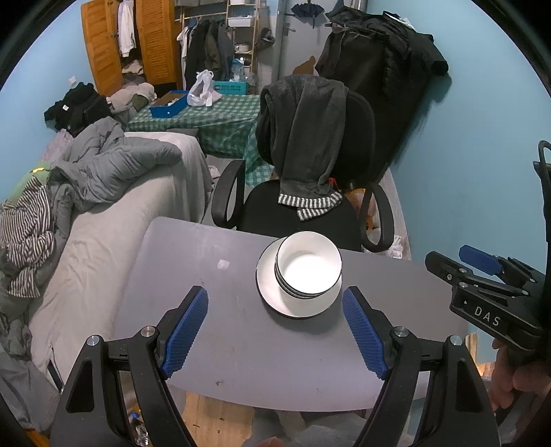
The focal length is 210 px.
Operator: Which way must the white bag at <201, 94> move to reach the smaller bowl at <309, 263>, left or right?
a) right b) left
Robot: a
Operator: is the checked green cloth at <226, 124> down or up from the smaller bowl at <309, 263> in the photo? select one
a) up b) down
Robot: a
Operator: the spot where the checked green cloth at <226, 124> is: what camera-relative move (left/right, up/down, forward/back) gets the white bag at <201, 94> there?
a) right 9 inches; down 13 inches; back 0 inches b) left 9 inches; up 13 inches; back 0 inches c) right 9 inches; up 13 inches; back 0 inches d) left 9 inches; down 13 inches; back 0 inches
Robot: a
